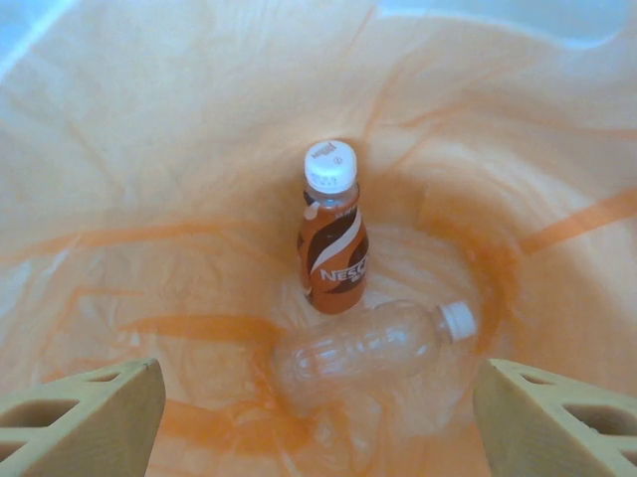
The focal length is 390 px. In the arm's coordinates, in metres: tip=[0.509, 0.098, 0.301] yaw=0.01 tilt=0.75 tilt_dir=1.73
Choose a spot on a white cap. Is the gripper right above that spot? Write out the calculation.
White cap: at (330, 159)
Where the gripper would land: (360, 355)
Error right in the picture ≈ -0.009 m
Error up in the picture ≈ 0.112 m
Picture right, in the arm's axes = (cos(yaw), sin(yaw)) = (cos(0.01), sin(0.01)) = (1.000, 0.010)
Picture up, in the arm's axes = (-sin(yaw), cos(yaw)) = (-0.010, 1.000)
Move = error right * picture right + error up * picture up = -0.009 * (1.000, 0.010) + 0.112 * (-0.010, 1.000) = (-0.010, 0.112) m
Goal = tip + move = (0.509, 0.098) + (-0.010, 0.112) = (0.499, 0.210) m
Distance to move = sqrt((-0.010)^2 + 0.112^2) = 0.112 m
Lined up (within 0.02 m)? 0.112 >= 0.02, so no
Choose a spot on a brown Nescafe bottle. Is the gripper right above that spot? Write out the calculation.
Brown Nescafe bottle: at (332, 243)
Where the gripper would land: (360, 355)
Error right in the picture ≈ -0.013 m
Error up in the picture ≈ 0.074 m
Picture right, in the arm's axes = (cos(yaw), sin(yaw)) = (cos(0.01), sin(0.01)) = (1.000, 0.010)
Picture up, in the arm's axes = (-sin(yaw), cos(yaw)) = (-0.010, 1.000)
Move = error right * picture right + error up * picture up = -0.013 * (1.000, 0.010) + 0.074 * (-0.010, 1.000) = (-0.014, 0.074) m
Goal = tip + move = (0.509, 0.098) + (-0.014, 0.074) = (0.495, 0.172) m
Distance to move = sqrt((-0.014)^2 + 0.074^2) = 0.075 m
Lined up (within 0.02 m)? 0.075 >= 0.02, so no
